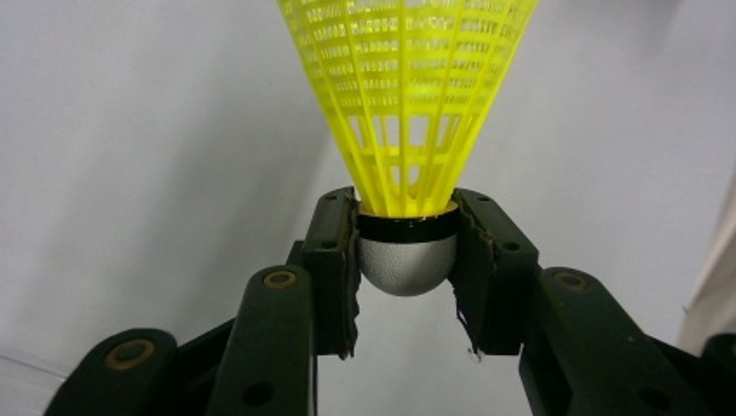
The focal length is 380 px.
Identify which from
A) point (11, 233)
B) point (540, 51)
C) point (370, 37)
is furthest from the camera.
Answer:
point (540, 51)

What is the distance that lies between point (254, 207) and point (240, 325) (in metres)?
0.14

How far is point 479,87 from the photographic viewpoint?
0.07 m

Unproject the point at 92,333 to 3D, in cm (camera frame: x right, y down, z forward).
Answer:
(-13.1, 6.0, 17.8)

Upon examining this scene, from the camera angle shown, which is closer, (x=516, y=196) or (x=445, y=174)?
(x=445, y=174)

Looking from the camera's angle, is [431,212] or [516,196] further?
[516,196]

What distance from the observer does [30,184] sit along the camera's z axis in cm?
17.6

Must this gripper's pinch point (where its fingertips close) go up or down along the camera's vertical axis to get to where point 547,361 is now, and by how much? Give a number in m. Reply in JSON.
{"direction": "down", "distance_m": 0.020}

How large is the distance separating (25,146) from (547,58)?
26.8 centimetres

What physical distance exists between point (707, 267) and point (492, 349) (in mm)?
251

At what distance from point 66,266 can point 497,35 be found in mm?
208

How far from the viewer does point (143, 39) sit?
0.600ft

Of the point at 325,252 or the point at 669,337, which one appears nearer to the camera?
the point at 325,252

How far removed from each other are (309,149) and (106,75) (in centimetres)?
10.3

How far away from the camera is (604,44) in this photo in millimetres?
211

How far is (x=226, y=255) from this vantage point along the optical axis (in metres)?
0.19

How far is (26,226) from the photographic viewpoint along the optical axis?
17.5 centimetres

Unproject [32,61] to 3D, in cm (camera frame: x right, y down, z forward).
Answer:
(-15.9, -6.9, 17.7)

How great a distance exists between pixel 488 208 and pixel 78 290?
192 mm

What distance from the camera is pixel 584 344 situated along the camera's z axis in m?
0.05

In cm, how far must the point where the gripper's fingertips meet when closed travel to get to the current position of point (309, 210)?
8.7

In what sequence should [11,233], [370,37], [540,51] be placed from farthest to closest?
[540,51] > [11,233] > [370,37]

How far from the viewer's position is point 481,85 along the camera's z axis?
6.9 centimetres

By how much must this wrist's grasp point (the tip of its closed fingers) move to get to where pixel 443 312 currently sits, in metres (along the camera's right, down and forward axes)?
(0.030, 0.048, 0.086)

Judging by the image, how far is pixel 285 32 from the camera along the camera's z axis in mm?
191

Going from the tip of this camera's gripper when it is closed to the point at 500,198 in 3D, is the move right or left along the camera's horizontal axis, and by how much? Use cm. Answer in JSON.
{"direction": "right", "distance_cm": 6.2}

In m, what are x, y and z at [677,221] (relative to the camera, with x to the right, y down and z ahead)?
(0.178, 0.007, 0.215)
